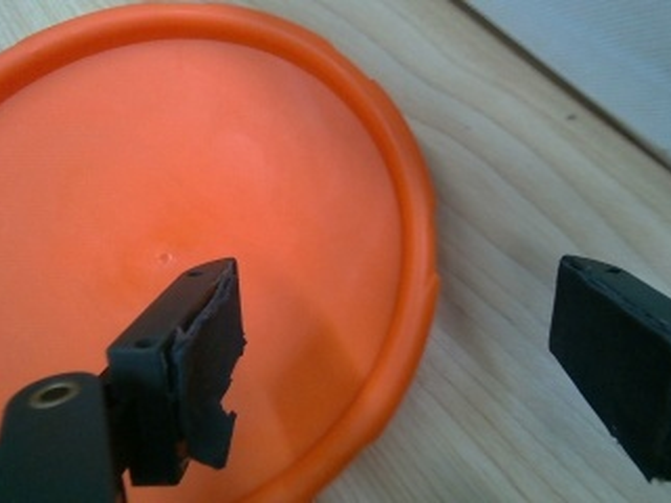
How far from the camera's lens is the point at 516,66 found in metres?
0.154

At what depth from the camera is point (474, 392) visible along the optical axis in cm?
12.5

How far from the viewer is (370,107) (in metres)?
0.139

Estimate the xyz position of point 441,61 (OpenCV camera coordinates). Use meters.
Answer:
(0.037, -0.067, 0.158)

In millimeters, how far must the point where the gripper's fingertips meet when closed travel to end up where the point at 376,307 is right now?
20

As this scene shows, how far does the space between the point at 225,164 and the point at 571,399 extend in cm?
11.9

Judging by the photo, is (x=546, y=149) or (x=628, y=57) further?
(x=546, y=149)

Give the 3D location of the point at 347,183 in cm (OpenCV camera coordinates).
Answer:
(0.4, -2.1, 14.0)

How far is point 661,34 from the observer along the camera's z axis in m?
0.108

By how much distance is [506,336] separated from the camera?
0.129 metres

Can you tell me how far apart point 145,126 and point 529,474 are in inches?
5.86

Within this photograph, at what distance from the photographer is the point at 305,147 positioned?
144 mm

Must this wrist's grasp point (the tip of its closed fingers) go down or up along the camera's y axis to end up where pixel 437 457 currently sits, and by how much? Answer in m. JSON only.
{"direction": "down", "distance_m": 0.049}

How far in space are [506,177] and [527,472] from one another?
0.087 meters

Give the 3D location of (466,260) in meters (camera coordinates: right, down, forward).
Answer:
(0.040, 0.003, 0.137)

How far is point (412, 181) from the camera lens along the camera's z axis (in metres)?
0.133

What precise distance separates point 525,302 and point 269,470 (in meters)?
0.084

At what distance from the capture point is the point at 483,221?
5.52 inches

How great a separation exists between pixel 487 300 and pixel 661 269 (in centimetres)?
5.4

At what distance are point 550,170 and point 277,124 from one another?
3.46 inches

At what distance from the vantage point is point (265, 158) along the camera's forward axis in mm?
135

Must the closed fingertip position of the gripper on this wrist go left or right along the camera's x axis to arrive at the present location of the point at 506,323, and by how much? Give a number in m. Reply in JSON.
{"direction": "right", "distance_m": 0.035}

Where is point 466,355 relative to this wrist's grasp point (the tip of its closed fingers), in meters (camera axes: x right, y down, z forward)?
(0.023, 0.023, 0.017)
